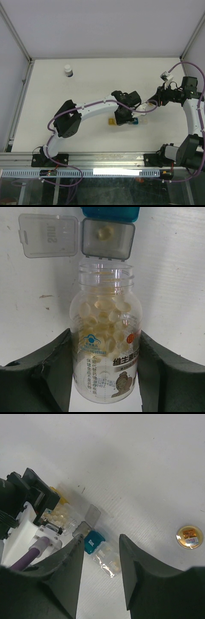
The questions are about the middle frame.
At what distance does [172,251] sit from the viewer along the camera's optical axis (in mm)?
148

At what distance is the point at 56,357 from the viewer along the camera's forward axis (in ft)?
0.28

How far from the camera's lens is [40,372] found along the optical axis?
0.07 m

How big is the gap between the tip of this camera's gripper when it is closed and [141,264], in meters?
0.07

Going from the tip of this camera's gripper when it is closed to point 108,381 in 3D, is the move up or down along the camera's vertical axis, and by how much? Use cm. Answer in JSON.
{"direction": "down", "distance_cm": 2.7}

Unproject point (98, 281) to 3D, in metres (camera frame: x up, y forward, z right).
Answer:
(0.016, 0.095, -0.002)

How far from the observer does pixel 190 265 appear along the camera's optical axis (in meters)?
0.15

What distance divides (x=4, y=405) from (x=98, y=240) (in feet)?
0.37

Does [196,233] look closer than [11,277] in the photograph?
Yes

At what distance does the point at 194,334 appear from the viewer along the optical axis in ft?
0.67

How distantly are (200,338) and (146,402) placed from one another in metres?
0.15

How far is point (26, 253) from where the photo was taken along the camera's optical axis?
0.12m

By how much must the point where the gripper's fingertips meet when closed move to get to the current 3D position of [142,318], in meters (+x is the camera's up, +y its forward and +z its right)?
(0.009, 0.044, 0.043)

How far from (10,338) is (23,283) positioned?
0.09 metres

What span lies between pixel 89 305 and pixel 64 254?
0.05 m

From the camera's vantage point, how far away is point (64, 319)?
0.20 m

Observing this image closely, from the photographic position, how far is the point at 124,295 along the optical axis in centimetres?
10.1

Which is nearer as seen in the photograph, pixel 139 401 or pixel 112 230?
pixel 112 230

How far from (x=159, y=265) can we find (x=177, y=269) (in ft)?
0.06

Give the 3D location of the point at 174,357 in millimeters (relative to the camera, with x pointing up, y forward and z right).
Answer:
(-24, 80, 35)

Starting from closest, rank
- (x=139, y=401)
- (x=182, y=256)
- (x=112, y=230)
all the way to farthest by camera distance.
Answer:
(x=112, y=230), (x=182, y=256), (x=139, y=401)

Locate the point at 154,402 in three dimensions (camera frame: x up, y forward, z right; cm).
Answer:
(-4.7, 8.3, 2.6)

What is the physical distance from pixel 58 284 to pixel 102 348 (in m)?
0.10

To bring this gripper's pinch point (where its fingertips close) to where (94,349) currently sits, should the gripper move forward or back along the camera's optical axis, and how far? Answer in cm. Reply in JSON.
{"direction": "back", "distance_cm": 4.9}

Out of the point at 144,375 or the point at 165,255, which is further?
the point at 165,255

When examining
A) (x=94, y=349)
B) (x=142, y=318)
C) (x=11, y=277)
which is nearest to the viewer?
(x=94, y=349)

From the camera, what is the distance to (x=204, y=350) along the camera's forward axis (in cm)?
21.9
